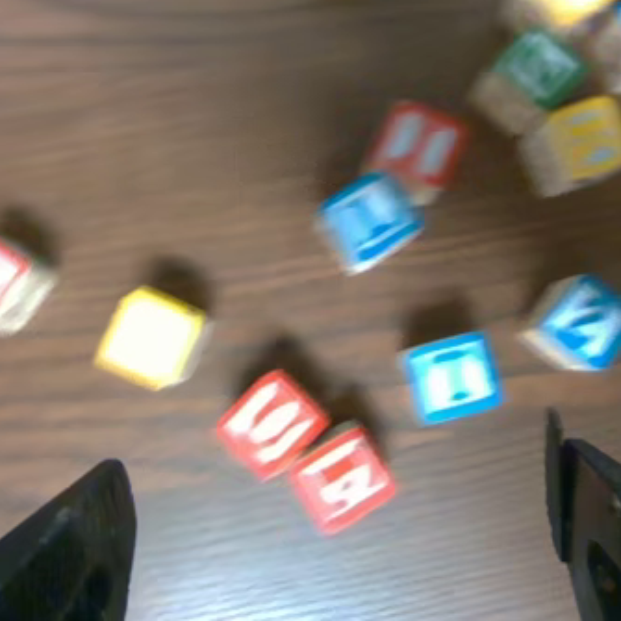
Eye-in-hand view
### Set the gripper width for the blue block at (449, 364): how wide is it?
1.4 inches

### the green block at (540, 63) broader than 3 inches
no

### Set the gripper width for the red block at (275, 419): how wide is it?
1.4 inches

